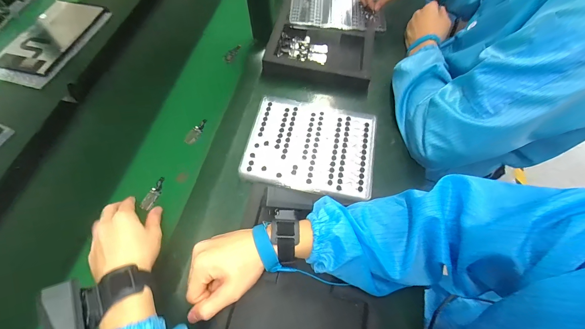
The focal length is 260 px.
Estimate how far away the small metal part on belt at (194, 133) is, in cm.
50.5
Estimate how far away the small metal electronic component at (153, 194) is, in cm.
44.6
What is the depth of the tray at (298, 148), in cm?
46.2
